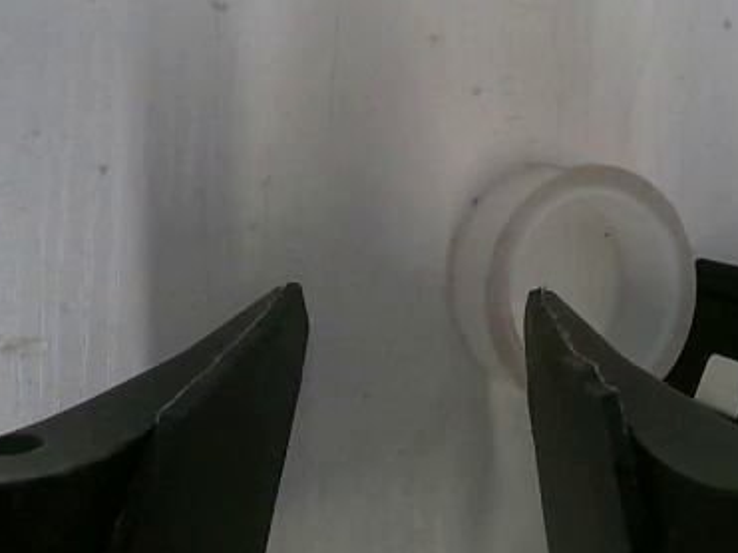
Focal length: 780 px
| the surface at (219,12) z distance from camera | 0.142 metres. |
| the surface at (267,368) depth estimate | 0.121 metres. |
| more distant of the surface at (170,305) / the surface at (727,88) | The surface at (727,88). |
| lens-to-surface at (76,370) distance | 0.144 metres. |
